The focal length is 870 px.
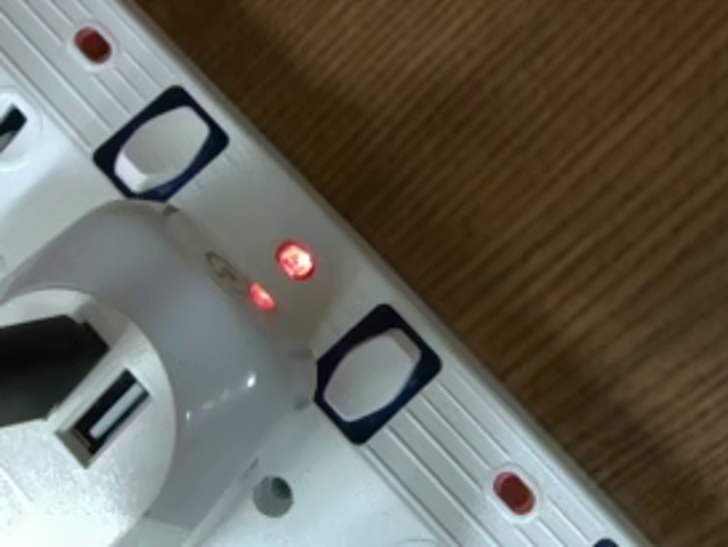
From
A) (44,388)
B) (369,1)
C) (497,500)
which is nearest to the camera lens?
(44,388)

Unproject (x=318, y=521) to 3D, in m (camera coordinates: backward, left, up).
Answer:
(-0.147, 0.008, -0.043)

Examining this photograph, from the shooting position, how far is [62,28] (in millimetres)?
158

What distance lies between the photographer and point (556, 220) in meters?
0.16

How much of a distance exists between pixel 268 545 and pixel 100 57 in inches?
3.63

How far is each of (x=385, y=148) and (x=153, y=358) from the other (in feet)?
0.23

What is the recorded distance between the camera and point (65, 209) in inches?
6.06

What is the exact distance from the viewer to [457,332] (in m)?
0.17

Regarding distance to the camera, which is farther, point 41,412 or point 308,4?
point 308,4

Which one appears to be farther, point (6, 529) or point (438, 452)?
point (438, 452)

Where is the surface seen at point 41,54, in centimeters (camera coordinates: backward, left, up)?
(-15.6, 5.8, 3.9)

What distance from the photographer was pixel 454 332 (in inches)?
6.49

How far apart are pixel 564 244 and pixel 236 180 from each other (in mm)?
61

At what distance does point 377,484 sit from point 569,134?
0.07 meters

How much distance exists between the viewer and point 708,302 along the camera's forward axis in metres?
0.15

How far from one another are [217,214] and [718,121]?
89 millimetres

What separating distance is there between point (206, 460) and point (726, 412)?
0.09 m

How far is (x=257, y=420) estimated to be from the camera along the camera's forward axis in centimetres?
12.5

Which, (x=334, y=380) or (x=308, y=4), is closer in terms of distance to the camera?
(x=334, y=380)

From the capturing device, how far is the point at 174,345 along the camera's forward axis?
0.12 m

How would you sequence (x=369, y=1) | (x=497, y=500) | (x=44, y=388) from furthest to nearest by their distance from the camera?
(x=369, y=1)
(x=497, y=500)
(x=44, y=388)

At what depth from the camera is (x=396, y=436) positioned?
0.14 metres

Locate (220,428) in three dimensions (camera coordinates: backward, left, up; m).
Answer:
(-0.121, 0.020, -0.022)
